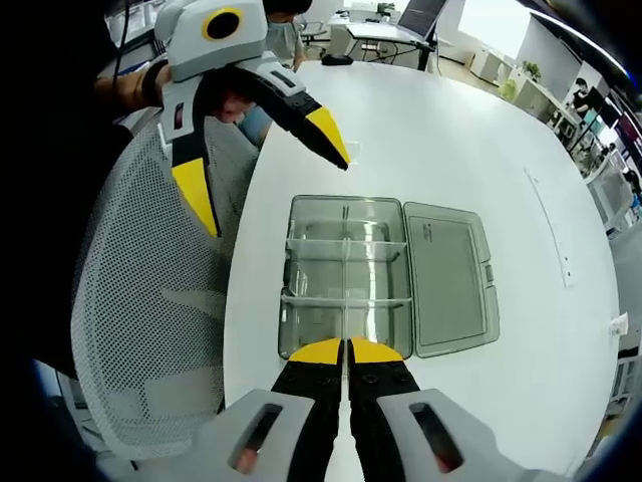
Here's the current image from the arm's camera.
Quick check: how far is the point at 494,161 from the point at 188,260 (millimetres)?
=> Estimated: 561 millimeters.
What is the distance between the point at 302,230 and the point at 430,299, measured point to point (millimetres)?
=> Somewhere around 169 millimeters.
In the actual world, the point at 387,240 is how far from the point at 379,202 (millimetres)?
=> 51 millimeters
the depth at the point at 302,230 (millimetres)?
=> Roughly 253 millimeters.
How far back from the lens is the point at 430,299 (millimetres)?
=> 210 millimeters.
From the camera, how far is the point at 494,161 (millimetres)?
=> 333 millimeters from the camera.
